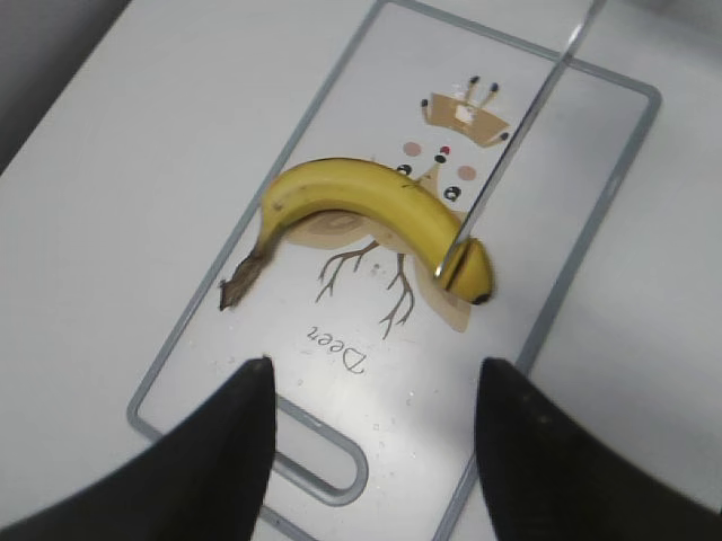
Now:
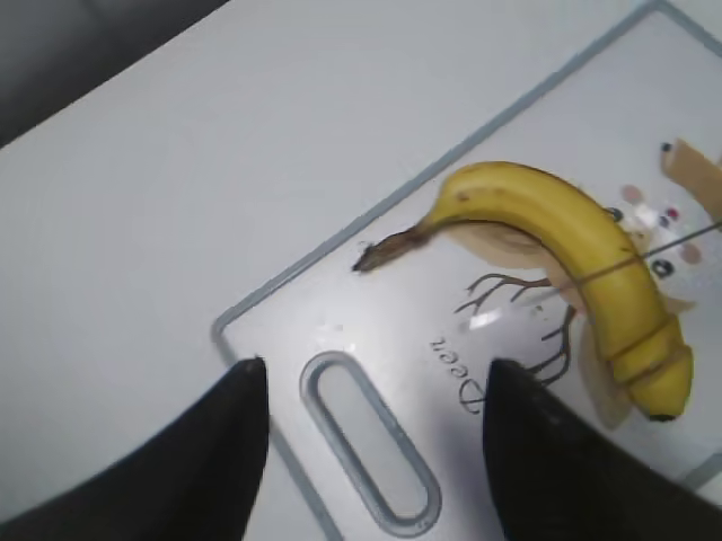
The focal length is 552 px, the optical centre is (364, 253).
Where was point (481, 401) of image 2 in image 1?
[363, 363]
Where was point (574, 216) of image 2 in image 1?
[363, 184]
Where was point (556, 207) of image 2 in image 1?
[348, 183]
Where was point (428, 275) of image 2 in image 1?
[284, 280]
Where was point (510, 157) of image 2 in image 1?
[311, 159]
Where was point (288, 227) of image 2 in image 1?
[157, 293]
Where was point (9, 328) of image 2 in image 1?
out of view
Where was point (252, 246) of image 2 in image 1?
[132, 322]
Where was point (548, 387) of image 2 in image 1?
[409, 324]
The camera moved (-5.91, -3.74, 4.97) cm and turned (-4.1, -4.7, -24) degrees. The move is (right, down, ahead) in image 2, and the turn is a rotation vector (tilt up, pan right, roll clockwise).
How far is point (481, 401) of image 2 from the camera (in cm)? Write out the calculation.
Match in image 1: (363, 363)
Lens distortion: small
Corrected for the turn = (363, 363) rotated by (4.1, 4.7, 24) degrees = (371, 323)
Disparity in x = 371 - 481 = -110 px
Pixels from centre = 371 - 364 = 7 px
Depth = (focal length * move right - pixels from centre * move ahead) / disparity = (552 * (-5.91) - 7 * 4.97) / (-110) = (-3262.32 - 34.79) / (-110) = -3297.11 / (-110) = 30.0 cm
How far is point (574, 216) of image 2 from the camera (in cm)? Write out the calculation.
Match in image 1: (363, 184)
Lens distortion: small
Corrected for the turn = (363, 184) rotated by (4.1, 4.7, 24) degrees = (444, 159)
Disparity in x = 444 - 574 = -130 px
Pixels from centre = 444 - 364 = 80 px
Depth = (focal length * move right - pixels from centre * move ahead) / disparity = (552 * (-5.91) - 80 * 4.97) / (-130) = (-3262.32 - 397.6) / (-130) = -3659.92 / (-130) = 28.2 cm
